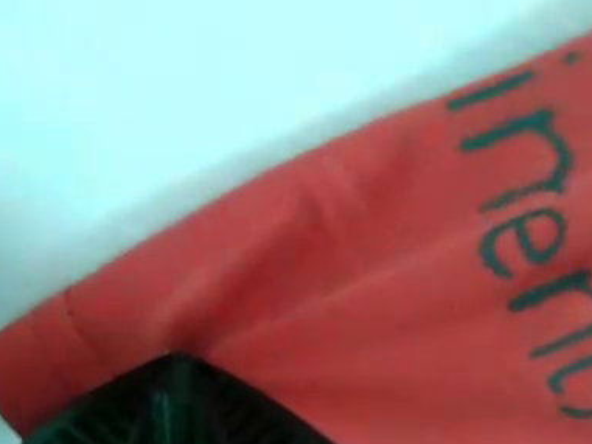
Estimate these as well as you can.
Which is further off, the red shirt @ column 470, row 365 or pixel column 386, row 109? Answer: The red shirt @ column 470, row 365
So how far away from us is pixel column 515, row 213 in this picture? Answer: 11.2 centimeters
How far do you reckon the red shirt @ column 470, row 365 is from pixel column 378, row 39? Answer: 6.1 centimeters
